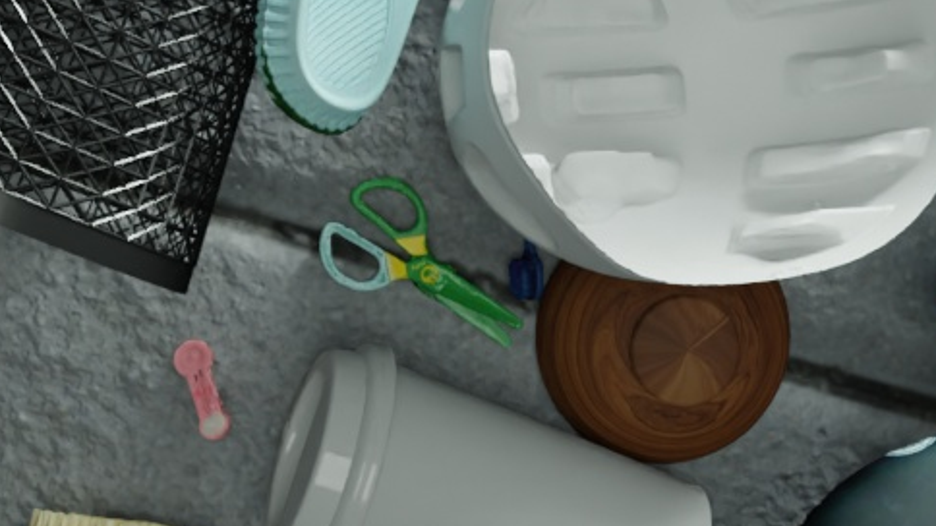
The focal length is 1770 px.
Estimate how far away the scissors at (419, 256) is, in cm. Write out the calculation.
Edge pixels: (368, 178), (508, 345)
Actual size across the line of sight ~ 12.3 cm
Size in the image = sqrt((508 - 368)**2 + (345 - 178)**2) = 218 px
Distance from the camera = focal length * actual size / size in the image = 1770 * 12.3 / 218 = 99.9 cm
